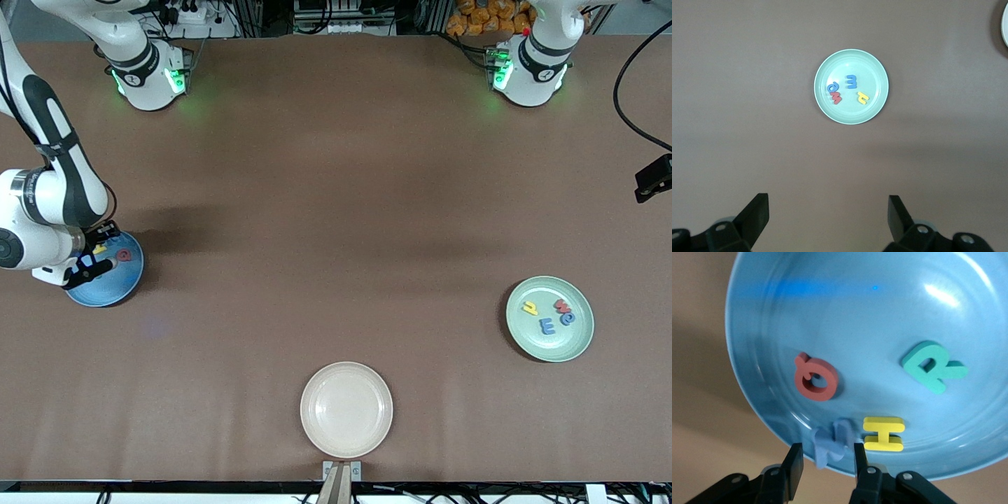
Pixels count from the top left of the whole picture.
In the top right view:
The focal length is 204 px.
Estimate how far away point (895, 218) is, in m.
0.129
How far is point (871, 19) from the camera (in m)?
0.540
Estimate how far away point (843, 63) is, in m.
0.556
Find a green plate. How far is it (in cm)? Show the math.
Position in the image: (871, 73)
Edges: (813, 86), (888, 86)
Apparent span = 888 - 813 = 75 px
Physical span ≈ 20.0 cm
Depth = focal length × physical span / apparent span = 204 × 20.0 / 75 = 54.4 cm
